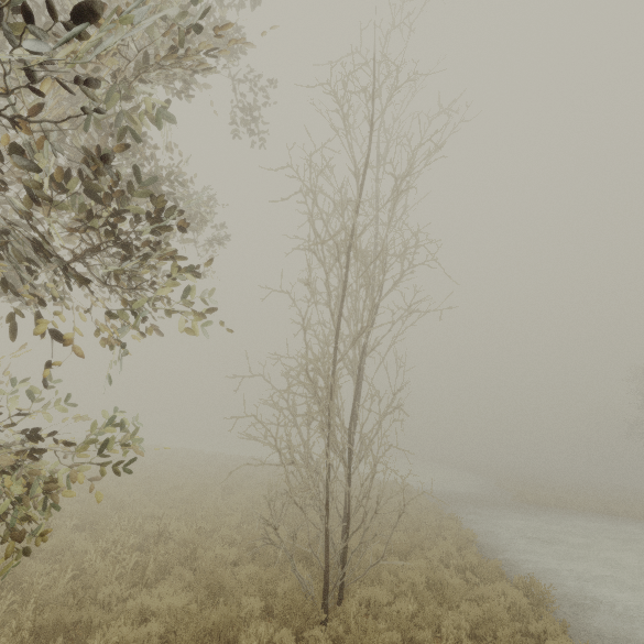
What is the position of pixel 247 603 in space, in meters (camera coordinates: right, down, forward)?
(-1.41, 5.29, 6.79)

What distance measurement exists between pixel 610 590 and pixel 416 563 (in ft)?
20.3

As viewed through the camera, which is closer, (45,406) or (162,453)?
(45,406)

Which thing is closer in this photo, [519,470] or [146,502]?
[146,502]

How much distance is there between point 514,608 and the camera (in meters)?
7.34

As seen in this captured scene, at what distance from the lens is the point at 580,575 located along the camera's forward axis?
38.2ft

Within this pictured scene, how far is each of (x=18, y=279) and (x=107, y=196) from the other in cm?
582

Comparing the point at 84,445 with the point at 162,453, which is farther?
the point at 162,453

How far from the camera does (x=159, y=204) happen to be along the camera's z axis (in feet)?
10.4

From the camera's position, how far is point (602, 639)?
762 cm

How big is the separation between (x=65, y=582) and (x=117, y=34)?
8.95 metres

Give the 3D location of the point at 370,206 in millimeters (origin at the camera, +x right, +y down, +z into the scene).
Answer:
(1222, -2939, 8829)

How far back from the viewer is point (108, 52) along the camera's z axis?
370 cm

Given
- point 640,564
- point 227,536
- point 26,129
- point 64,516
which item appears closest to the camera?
point 26,129

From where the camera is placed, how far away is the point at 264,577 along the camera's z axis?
749 centimetres

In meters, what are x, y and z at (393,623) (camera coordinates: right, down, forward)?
(1.32, 5.56, 6.66)

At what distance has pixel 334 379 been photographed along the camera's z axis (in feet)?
22.7

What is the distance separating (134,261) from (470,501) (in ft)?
88.0

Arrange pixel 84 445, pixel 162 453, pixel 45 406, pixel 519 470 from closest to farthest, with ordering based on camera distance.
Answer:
pixel 84 445
pixel 45 406
pixel 162 453
pixel 519 470

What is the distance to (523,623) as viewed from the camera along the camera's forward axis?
7.57 metres

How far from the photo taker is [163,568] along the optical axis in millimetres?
8312

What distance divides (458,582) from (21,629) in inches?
342
